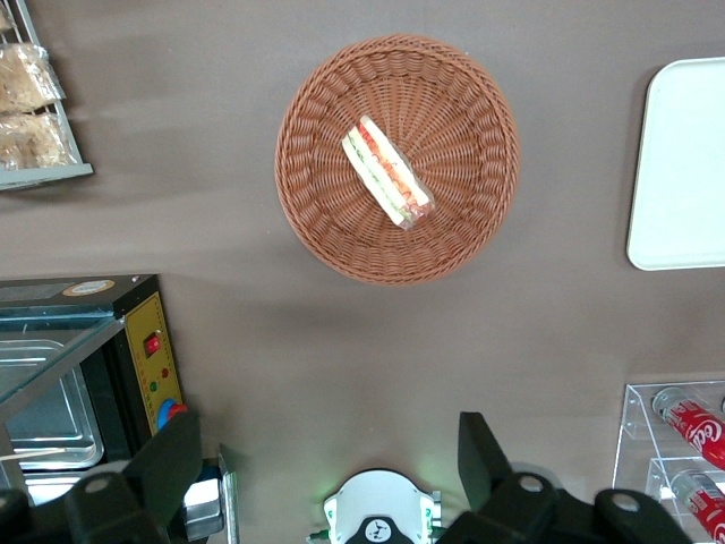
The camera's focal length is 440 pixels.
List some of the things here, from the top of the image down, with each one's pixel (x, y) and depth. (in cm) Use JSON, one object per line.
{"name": "gray wire rack", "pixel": [24, 32], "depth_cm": 52.6}
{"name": "plastic-wrapped bread", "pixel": [28, 83], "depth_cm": 52.7}
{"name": "round wicker basket", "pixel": [453, 124], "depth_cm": 54.8}
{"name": "plastic-wrapped bread", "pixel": [40, 141], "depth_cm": 54.8}
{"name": "wrapped sandwich", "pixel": [383, 169], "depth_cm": 48.9}
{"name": "white rectangular tray", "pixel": [677, 217], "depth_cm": 59.3}
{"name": "black toaster oven", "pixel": [88, 375], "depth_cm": 54.5}
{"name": "metal baking tray", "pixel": [64, 416], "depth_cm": 60.1}
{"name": "red soda bottle", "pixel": [702, 430], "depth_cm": 60.3}
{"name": "clear acrylic rack", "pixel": [650, 452], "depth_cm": 71.7}

